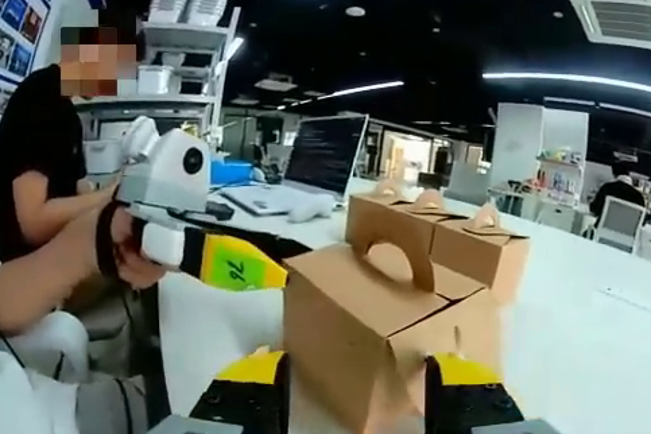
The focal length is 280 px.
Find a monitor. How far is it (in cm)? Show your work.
Pixel: (328, 144)
Endpoints: (314, 187), (336, 116)
Span in pixels = sqrt((336 - 314)^2 + (187 - 116)^2) = 74 px
Physical span ≈ 22.8 cm
Depth = focal length * physical span / span in pixels = 280 * 22.8 / 74 = 86.3 cm
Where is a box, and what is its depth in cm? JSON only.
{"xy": [369, 303], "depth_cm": 13.2}
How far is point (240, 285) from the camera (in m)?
0.139
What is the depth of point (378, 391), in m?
0.123
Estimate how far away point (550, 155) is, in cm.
320.8
